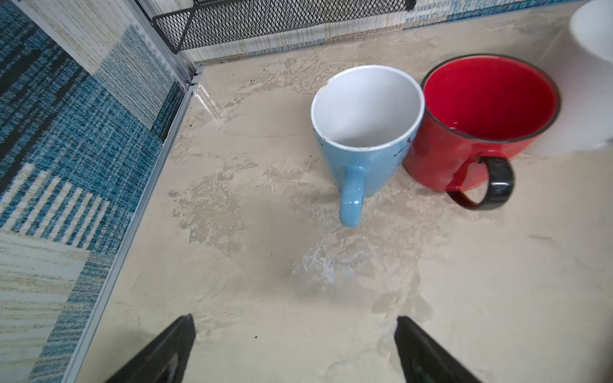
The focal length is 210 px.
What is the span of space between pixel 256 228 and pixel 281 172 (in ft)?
0.24

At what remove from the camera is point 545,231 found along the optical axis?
0.19 meters

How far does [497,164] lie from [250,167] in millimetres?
248

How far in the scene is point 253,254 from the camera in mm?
238

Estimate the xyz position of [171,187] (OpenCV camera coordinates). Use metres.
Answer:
(-0.176, 0.004, 0.310)

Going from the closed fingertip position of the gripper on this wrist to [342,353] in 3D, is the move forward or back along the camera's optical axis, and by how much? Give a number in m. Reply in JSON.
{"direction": "forward", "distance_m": 0.088}

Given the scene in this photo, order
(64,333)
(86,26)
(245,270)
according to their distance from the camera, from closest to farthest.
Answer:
(245,270)
(64,333)
(86,26)

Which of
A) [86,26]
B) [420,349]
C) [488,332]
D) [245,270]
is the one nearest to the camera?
[420,349]

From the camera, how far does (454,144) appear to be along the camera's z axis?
0.531 ft

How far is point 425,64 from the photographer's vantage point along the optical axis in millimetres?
307

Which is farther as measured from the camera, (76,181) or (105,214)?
(105,214)

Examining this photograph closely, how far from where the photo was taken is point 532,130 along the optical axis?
0.16 m

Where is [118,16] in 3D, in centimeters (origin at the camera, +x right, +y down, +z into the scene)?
(-28.5, -25.7, 34.9)

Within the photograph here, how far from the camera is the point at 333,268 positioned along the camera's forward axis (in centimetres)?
21.4

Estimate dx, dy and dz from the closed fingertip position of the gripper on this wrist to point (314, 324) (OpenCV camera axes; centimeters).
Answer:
(1.9, 6.9, 10.2)

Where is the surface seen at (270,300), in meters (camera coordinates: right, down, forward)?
(-0.024, 0.107, 0.214)

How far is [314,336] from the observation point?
0.630ft

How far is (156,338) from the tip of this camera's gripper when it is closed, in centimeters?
5.1

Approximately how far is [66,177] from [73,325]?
183 mm

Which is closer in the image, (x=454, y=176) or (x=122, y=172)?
(x=454, y=176)

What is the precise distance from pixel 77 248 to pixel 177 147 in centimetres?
18.2

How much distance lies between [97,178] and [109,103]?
11.0 centimetres

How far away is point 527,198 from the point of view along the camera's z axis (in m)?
0.20

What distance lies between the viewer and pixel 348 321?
191 mm

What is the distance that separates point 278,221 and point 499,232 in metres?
0.21

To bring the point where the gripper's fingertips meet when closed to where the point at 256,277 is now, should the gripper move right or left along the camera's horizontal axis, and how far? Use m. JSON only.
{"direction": "left", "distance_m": 0.039}

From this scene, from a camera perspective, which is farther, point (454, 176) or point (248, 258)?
point (248, 258)
